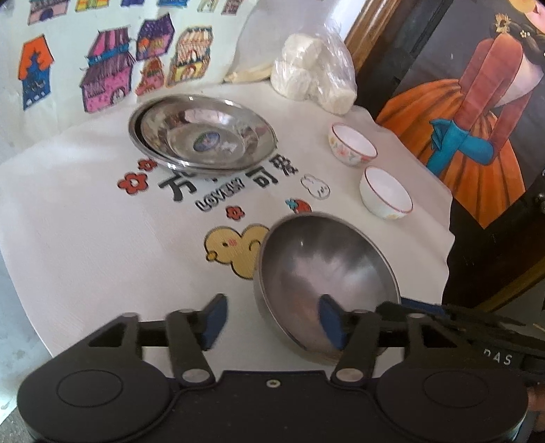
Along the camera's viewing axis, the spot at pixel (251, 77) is 46.7 cm out.
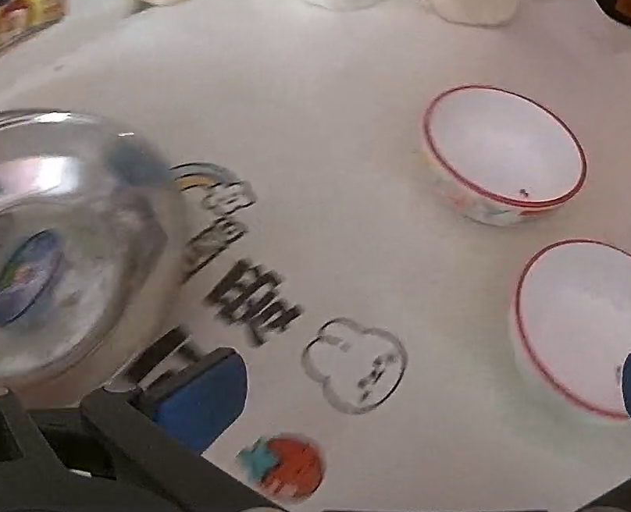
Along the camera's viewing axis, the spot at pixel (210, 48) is 35.2 cm out.
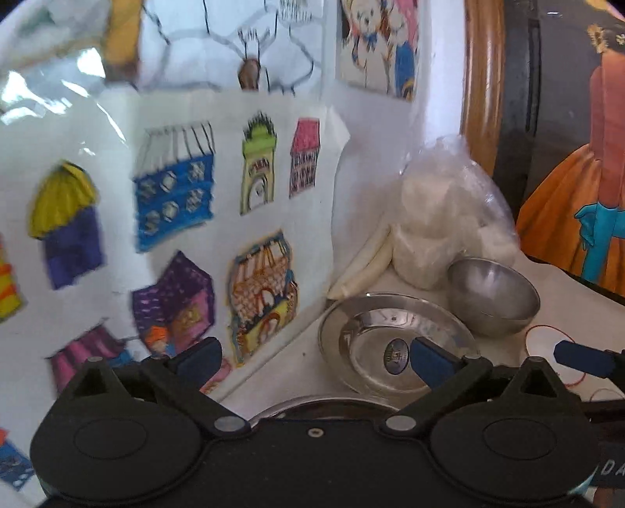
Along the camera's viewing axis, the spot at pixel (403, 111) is 36.7 cm out.
